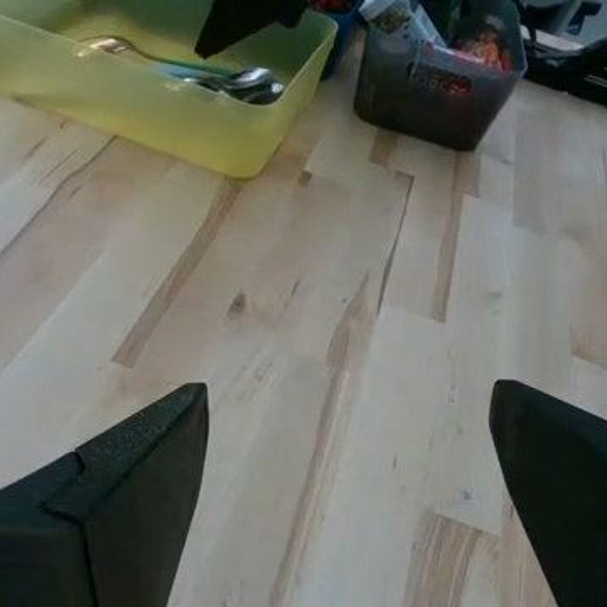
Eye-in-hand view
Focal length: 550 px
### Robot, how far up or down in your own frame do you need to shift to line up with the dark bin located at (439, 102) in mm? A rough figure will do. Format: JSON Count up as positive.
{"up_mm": 63}

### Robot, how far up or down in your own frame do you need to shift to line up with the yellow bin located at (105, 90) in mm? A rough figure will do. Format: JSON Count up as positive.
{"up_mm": 70}

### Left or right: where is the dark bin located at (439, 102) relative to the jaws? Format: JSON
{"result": "right"}

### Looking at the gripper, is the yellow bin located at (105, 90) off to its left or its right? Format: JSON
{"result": "left"}

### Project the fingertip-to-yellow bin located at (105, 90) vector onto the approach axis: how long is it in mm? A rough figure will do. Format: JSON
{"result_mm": 321}

